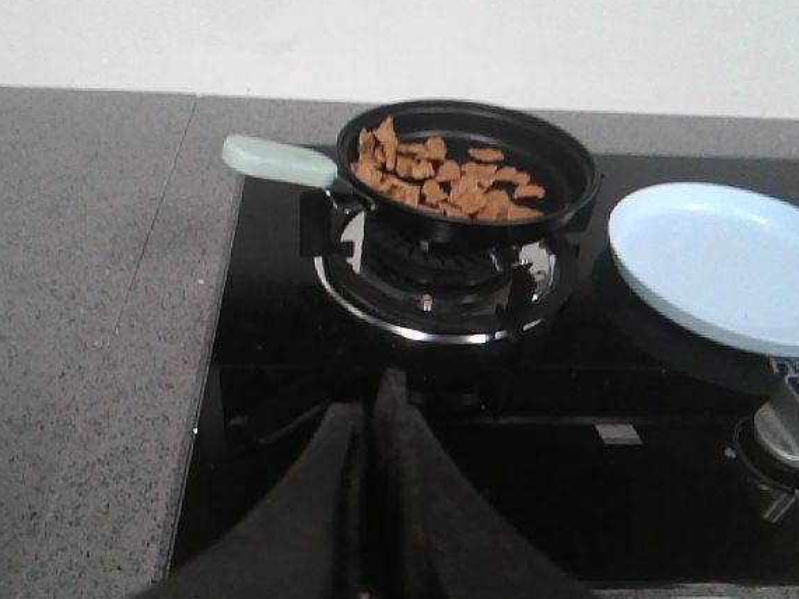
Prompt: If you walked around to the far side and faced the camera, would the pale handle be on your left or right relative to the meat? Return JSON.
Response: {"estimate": "right"}

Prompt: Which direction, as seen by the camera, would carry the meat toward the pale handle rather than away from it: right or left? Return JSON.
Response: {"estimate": "left"}

